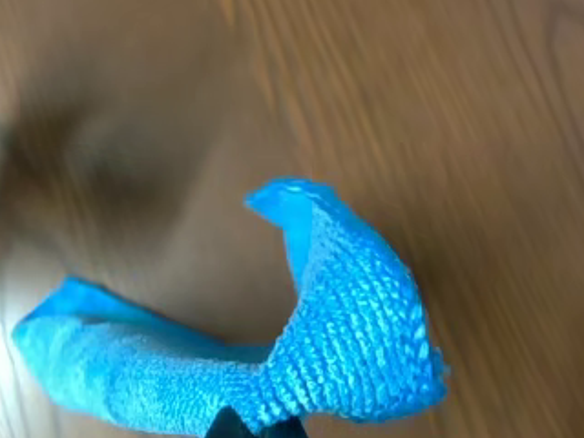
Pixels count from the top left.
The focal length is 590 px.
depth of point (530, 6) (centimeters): 50.0
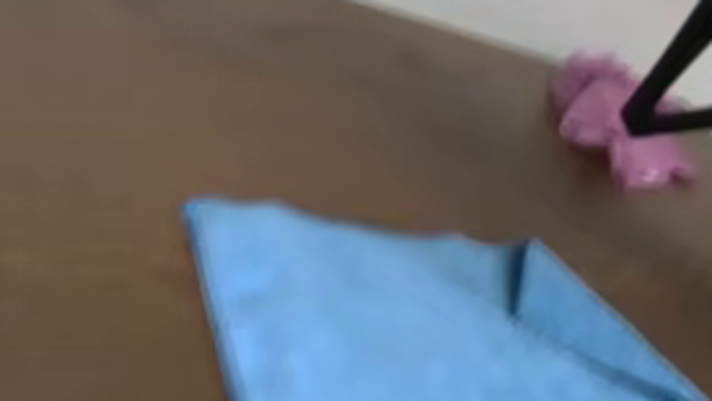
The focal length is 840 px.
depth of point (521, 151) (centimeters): 67.8
